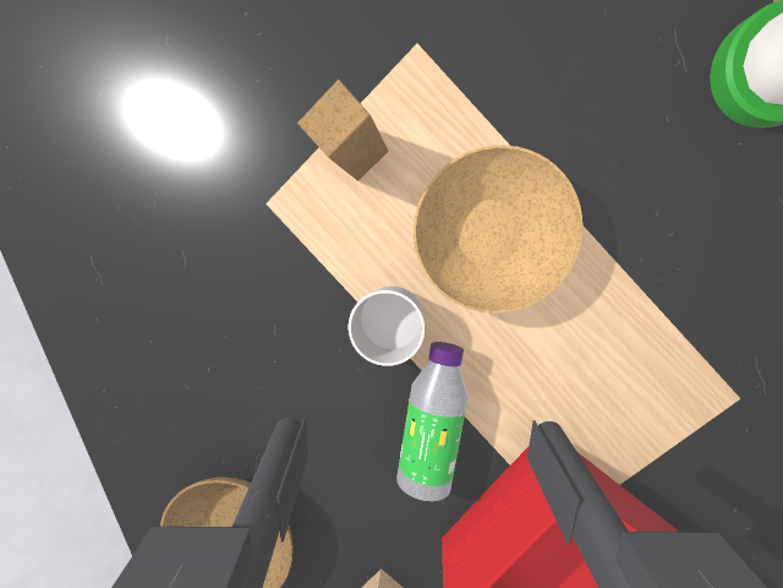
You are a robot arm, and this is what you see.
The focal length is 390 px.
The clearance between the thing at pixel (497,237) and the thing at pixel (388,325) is 2.1 cm.
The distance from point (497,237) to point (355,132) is 16.2 cm.
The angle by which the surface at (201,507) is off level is 40 deg.
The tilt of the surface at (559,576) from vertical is 90 deg.
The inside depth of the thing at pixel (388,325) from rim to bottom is 4.0 cm.
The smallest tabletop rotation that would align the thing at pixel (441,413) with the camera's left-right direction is 82 deg.
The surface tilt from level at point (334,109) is 0 deg.
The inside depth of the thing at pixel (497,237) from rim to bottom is 4.0 cm.
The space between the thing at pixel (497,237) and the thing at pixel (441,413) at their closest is 4.1 cm.
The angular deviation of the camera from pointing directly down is 10 deg.
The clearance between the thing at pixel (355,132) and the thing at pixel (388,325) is 10.0 cm.
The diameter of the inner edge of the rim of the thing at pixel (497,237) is 13.0 cm.
